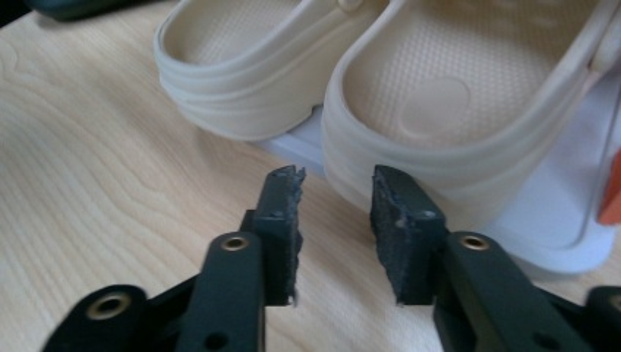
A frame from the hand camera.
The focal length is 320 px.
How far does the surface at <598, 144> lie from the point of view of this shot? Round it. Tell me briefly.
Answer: About 15 centimetres from the camera.
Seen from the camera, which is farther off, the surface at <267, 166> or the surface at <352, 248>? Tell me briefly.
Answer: The surface at <267, 166> sits farther back.
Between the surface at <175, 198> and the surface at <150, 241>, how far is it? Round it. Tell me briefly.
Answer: Somewhere around 3 centimetres.
